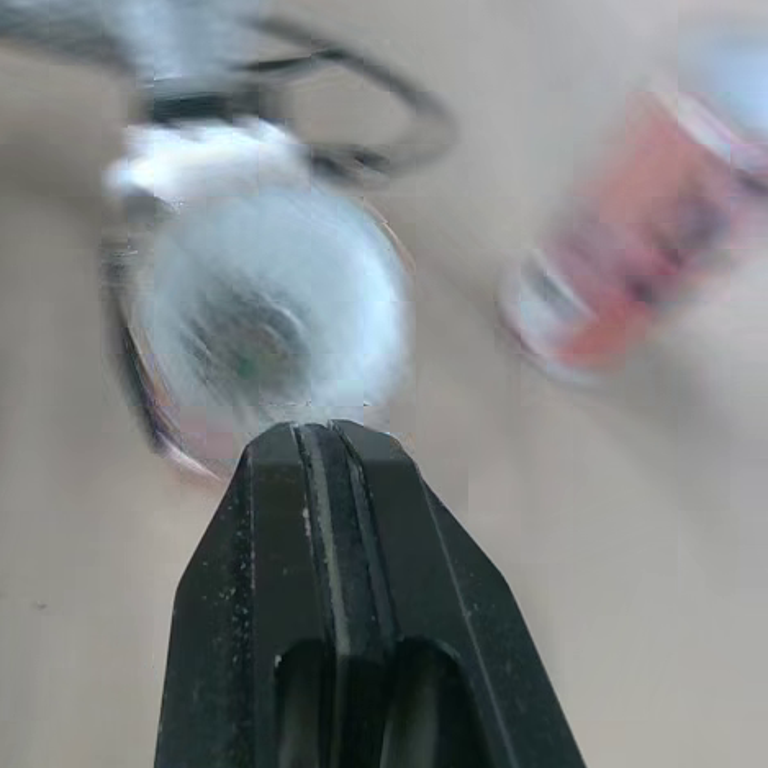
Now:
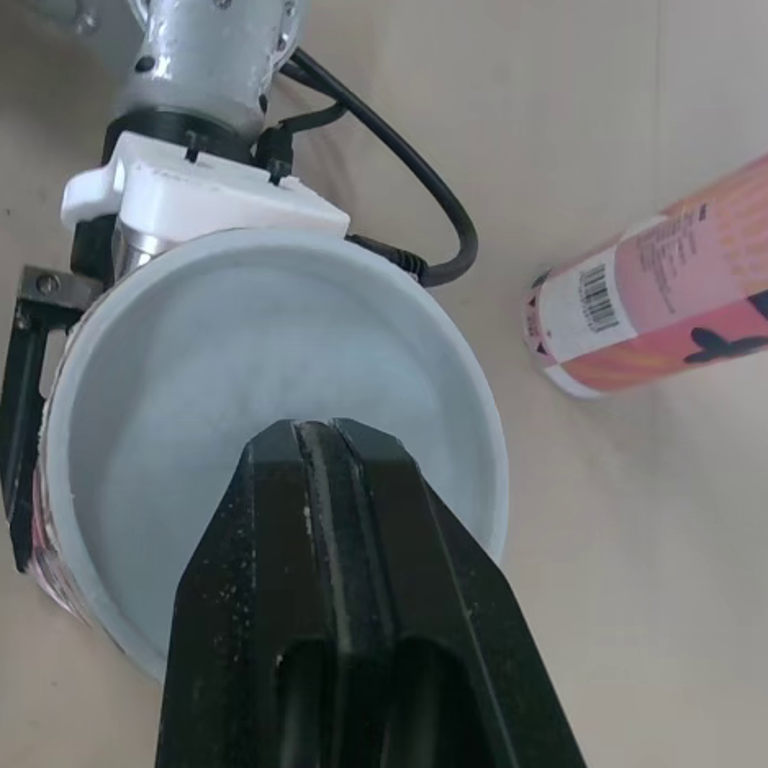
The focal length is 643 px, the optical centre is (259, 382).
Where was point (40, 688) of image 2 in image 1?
[149, 679]
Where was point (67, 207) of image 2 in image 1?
moved
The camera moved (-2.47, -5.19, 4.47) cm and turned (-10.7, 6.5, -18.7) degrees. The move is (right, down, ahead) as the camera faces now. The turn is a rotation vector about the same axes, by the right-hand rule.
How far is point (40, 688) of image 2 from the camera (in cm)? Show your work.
In image 1: (149, 679)
Lens distortion: small
Corrected for the turn = (149, 679) rotated by (10.7, -6.5, 18.7) degrees = (13, 493)
Parallax in y = 493 - 688 = -195 px
Pixels from centre = 493 - 382 = 111 px
Depth = (focal length * move down - pixels from centre * move ahead) / parallax = (643 * (-5.19) - 111 * 4.47) / (-195) = (-3337.17 - 496.17) / (-195) = -3833.34 / (-195) = 19.7 cm
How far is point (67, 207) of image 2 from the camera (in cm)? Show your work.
In image 1: it moved, so can't triangulate
Estimated depth ≈ 18.3 cm
